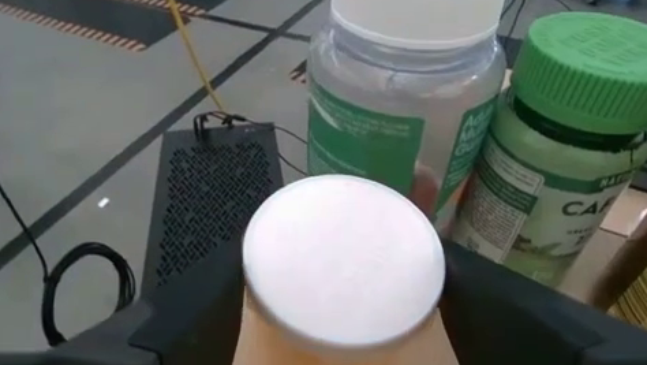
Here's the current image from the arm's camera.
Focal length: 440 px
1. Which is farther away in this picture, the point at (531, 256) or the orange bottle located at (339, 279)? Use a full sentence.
Of the two, the point at (531, 256) and the orange bottle located at (339, 279), the farther is the point at (531, 256).
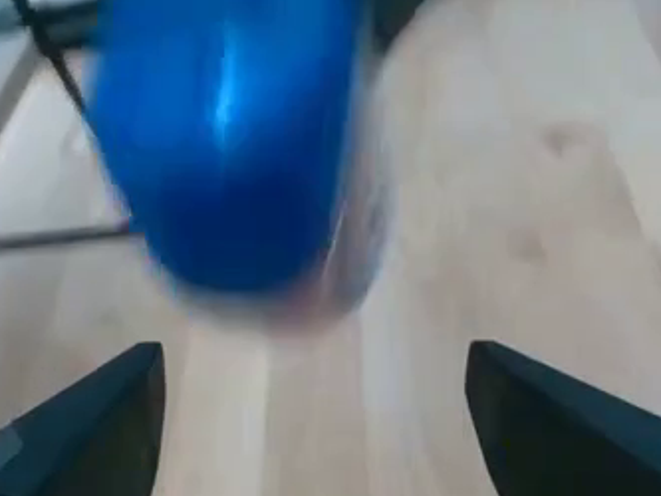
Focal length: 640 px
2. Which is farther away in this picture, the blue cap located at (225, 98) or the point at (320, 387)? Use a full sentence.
Of the two, the blue cap located at (225, 98) and the point at (320, 387), the farther is the point at (320, 387).
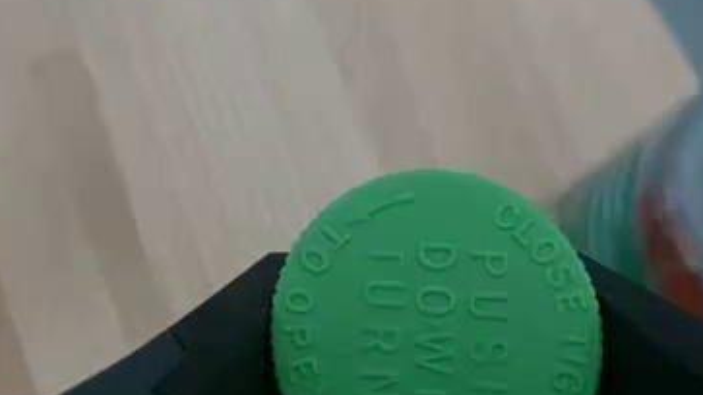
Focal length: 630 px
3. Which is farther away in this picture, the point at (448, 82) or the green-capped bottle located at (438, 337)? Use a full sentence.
Of the two, the point at (448, 82) and the green-capped bottle located at (438, 337), the farther is the point at (448, 82).
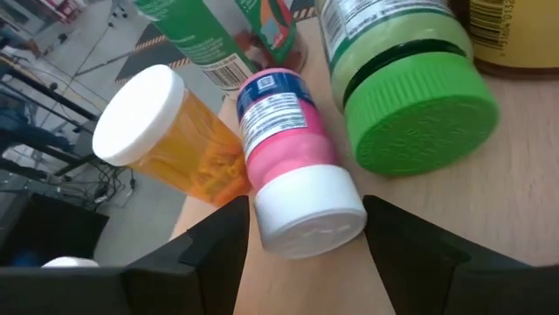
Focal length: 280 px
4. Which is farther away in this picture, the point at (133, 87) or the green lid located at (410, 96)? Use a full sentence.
Of the two, the point at (133, 87) and the green lid located at (410, 96), the farther is the point at (133, 87).
